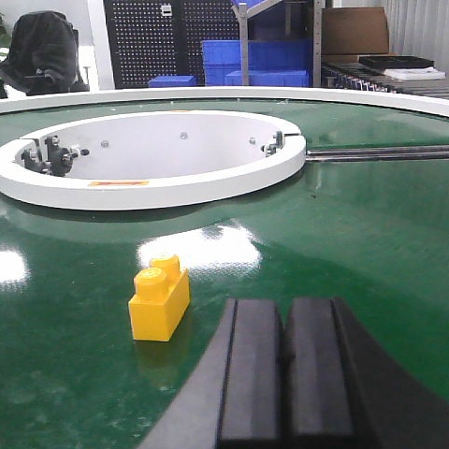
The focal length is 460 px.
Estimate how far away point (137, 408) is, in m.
0.32
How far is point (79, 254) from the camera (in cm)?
54.3
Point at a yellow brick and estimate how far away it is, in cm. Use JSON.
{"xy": [159, 299], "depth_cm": 38.2}
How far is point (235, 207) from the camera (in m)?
0.68
